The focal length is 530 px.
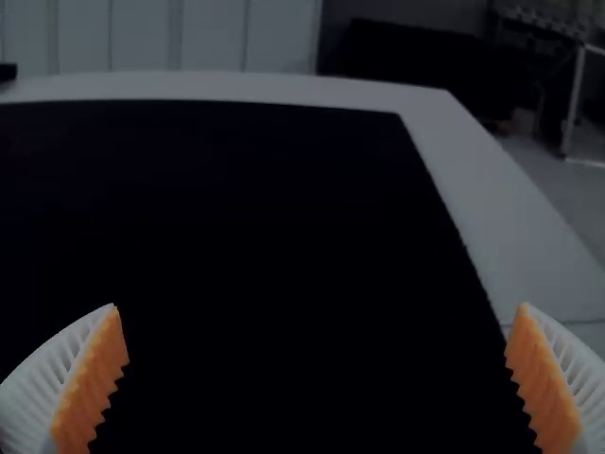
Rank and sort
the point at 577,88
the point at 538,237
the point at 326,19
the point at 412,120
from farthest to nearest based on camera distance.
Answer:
the point at 326,19 → the point at 577,88 → the point at 412,120 → the point at 538,237

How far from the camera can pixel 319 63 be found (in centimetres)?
386.6

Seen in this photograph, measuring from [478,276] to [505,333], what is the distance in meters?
0.066

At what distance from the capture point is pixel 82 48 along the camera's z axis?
322.0 cm

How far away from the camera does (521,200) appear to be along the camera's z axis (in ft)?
2.213

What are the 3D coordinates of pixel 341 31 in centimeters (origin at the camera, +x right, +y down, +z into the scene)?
(24.9, -158.0, 375.7)

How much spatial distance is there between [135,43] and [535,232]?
331.9 cm

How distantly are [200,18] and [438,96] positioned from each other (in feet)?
8.539

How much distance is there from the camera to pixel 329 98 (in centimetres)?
95.8

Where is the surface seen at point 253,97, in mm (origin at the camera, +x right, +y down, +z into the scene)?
(-101, -253, 923)

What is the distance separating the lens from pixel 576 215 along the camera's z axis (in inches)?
93.79

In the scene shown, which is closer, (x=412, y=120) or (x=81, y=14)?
(x=412, y=120)

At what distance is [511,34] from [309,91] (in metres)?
3.096

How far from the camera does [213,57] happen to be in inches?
131.53

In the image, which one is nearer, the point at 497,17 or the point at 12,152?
the point at 12,152

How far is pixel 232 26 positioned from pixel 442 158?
286.6cm

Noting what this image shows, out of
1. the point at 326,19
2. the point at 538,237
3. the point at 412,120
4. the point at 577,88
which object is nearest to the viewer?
the point at 538,237

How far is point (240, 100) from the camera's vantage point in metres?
0.852

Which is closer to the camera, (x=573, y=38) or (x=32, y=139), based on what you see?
(x=32, y=139)

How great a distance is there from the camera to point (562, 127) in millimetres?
3246

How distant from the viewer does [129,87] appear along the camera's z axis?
3.076ft

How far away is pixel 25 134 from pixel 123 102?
0.198m

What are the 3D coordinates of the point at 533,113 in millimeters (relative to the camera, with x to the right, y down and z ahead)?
(1636, -896, 3400)
